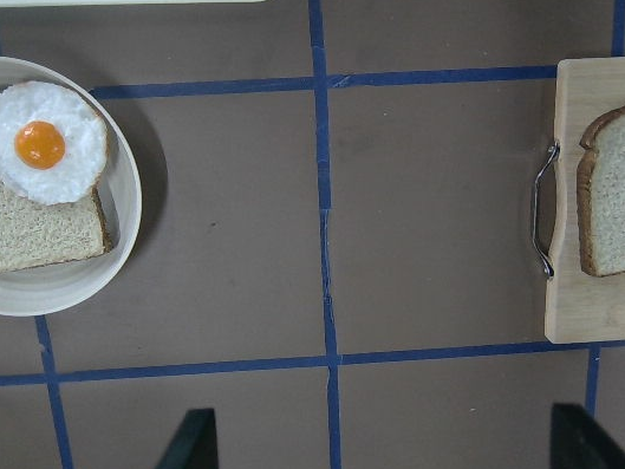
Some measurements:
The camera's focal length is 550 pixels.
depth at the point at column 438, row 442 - 0.507 m
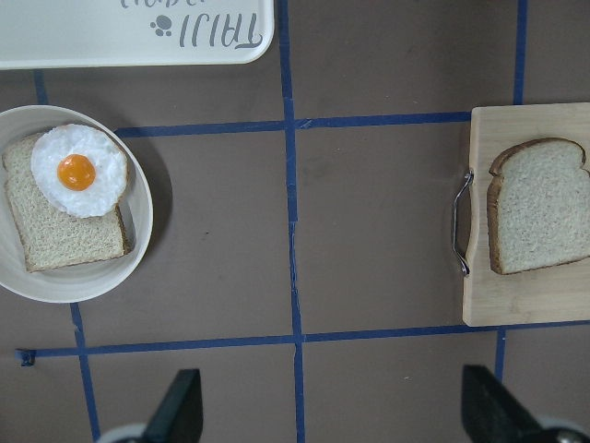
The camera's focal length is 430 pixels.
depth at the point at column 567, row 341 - 0.499 m
